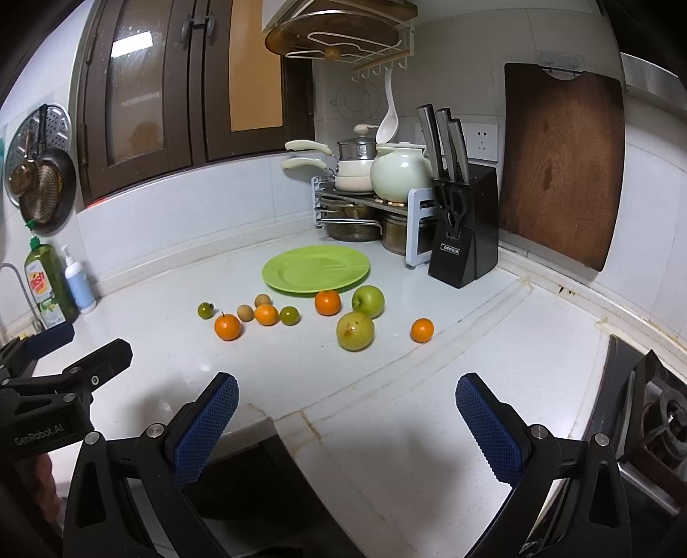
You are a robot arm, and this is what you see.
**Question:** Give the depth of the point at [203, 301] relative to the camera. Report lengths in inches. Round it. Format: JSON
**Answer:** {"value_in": 18}

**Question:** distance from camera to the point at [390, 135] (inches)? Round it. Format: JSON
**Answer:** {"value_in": 22}

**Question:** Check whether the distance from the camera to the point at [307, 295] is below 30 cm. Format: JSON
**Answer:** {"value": false}

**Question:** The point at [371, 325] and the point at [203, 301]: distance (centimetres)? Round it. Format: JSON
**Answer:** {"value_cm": 34}

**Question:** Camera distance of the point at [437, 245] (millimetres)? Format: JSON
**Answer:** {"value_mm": 488}

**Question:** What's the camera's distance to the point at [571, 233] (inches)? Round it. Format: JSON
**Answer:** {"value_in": 14}

